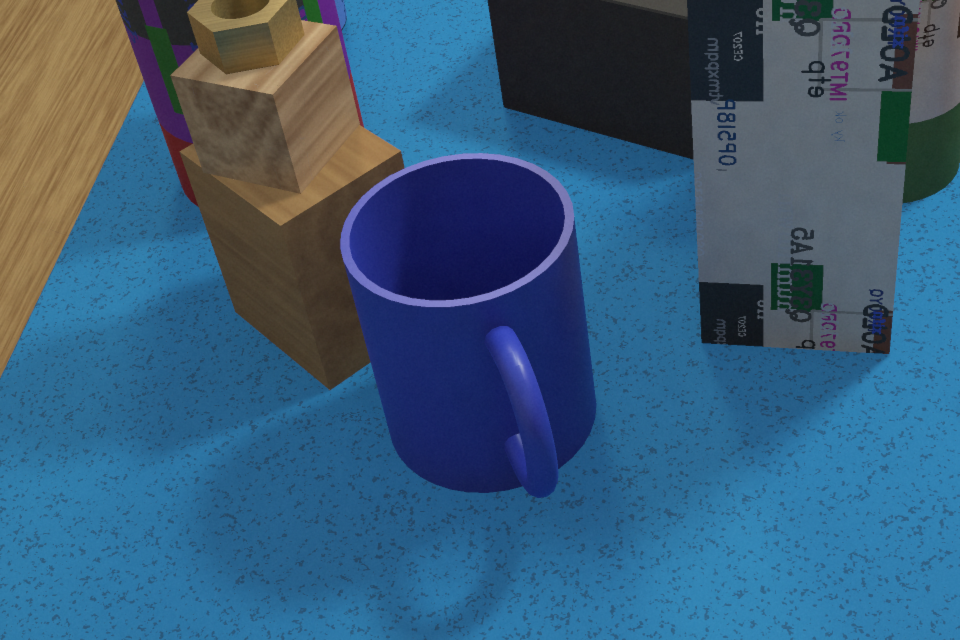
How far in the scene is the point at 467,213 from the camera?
51.2cm

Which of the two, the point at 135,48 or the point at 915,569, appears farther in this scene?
the point at 135,48

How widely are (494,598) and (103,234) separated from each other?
0.274m

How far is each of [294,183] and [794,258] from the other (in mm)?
176

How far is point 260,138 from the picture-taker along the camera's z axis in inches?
19.47

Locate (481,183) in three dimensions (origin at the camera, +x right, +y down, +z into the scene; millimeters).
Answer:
(1, -48, 501)

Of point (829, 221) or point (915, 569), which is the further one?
point (829, 221)

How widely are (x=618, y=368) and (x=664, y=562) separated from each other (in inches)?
3.57

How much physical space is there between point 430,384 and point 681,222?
6.70 inches

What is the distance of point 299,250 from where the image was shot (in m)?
0.505

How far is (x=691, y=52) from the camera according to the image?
17.79 inches

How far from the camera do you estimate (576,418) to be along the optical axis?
0.501 meters

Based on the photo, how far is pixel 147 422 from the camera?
1.808 ft

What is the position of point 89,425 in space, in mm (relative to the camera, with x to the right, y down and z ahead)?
(-150, 41, 554)

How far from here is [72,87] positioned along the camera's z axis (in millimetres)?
2439

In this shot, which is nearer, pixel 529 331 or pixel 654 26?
pixel 529 331

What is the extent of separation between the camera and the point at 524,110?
661mm
